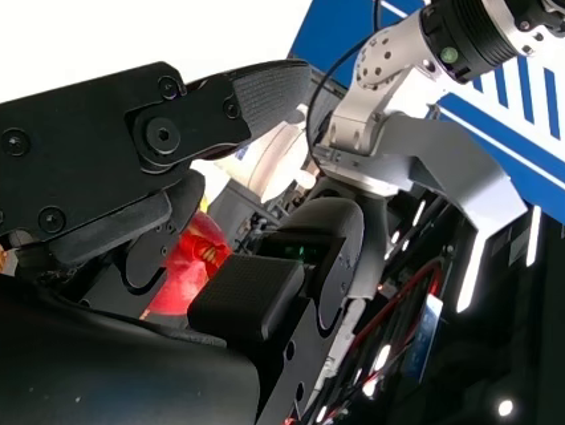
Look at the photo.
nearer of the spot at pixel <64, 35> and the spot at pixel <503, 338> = The spot at pixel <64, 35>.
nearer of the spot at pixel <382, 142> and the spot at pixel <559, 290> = The spot at pixel <382, 142>.
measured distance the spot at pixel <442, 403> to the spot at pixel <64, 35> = 4.4 m.
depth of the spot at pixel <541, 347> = 3.8 m.
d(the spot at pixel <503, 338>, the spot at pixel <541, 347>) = 0.4 m.
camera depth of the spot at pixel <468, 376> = 4.1 m.
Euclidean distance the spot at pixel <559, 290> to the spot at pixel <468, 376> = 0.9 m.
